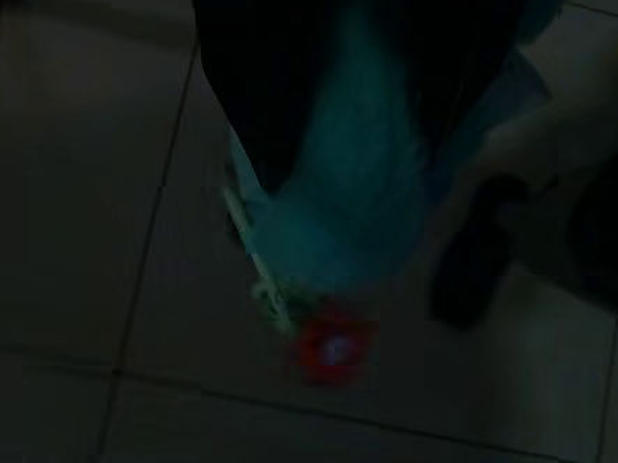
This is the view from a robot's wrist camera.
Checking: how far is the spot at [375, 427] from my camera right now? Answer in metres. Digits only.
0.65
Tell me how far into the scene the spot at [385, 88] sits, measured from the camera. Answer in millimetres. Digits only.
78
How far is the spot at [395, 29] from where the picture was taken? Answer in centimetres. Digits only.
8
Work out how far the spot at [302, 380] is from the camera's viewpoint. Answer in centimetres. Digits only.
64
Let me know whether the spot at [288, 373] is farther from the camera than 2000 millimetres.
No
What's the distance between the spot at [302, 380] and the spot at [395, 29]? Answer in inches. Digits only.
24
